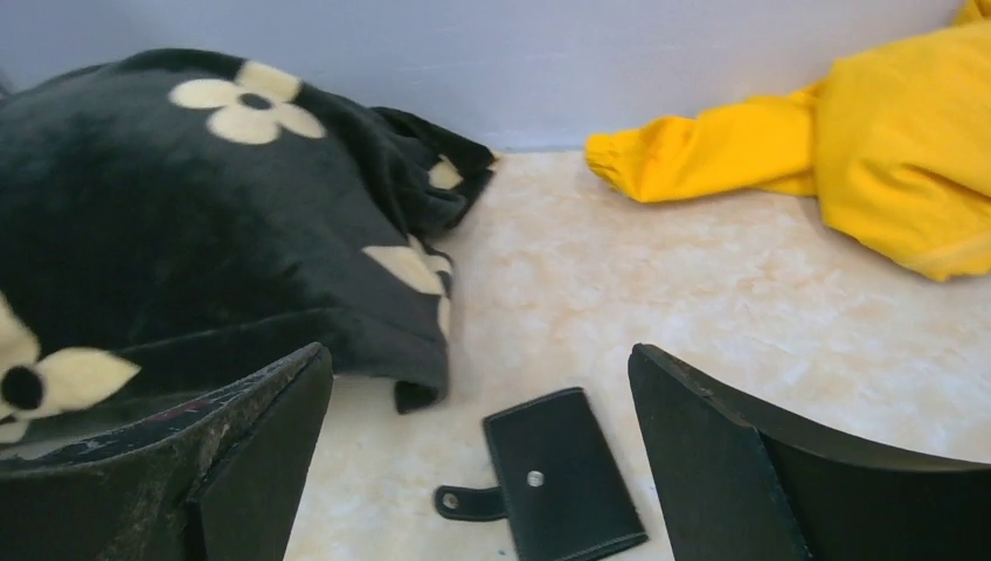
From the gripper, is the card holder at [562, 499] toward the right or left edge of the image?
right
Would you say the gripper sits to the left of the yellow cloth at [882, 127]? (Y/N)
Y
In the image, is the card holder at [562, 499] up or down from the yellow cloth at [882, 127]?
down
